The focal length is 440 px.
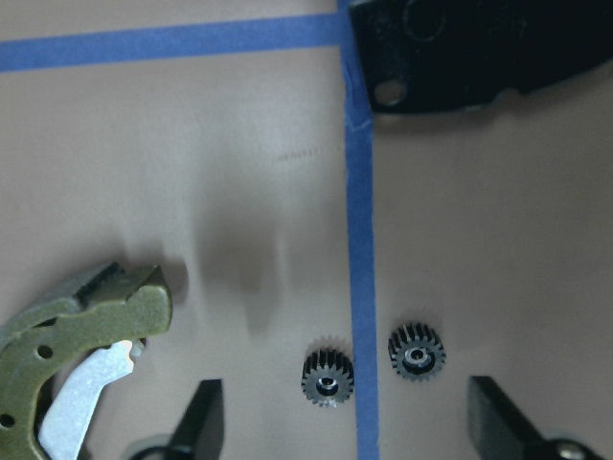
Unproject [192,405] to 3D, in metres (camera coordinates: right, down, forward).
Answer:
(-0.035, 0.052, 0.130)

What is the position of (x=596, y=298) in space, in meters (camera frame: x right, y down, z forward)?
(0.118, 0.029, 0.183)

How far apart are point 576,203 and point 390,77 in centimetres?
8.9

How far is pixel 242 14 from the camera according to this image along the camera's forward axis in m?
0.16

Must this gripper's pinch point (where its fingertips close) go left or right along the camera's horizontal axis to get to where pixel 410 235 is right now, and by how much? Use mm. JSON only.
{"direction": "right", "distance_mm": 28}

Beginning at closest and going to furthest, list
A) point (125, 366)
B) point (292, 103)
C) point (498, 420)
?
point (498, 420), point (292, 103), point (125, 366)

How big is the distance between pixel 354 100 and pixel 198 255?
89 millimetres

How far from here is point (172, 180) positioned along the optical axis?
17.6 centimetres

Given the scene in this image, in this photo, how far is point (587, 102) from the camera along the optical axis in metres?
0.16

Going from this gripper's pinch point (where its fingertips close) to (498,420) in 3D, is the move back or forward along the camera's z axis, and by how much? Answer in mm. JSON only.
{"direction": "back", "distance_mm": 29}

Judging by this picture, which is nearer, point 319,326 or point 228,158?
point 228,158

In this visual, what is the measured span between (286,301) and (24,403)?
112 mm

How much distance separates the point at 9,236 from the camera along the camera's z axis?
0.612ft

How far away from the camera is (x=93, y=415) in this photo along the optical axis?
213 mm

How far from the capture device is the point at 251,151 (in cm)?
17.1

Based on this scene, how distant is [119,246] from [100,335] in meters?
0.04

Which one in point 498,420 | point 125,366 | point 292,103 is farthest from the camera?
point 125,366

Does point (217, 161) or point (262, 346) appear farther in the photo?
point (262, 346)

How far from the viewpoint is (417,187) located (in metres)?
0.17

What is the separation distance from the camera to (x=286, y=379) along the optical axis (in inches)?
7.95

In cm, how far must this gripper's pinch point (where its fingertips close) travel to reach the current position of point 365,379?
4.2

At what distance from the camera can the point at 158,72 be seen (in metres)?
0.16

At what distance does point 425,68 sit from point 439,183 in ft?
0.14

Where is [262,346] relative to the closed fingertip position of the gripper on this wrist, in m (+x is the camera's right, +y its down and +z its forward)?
(-0.033, -0.006, 0.037)

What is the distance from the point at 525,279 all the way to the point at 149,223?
0.16 meters

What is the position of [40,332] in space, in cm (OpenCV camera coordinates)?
(-10.2, 3.9, 16.6)

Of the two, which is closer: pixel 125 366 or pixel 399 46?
pixel 399 46
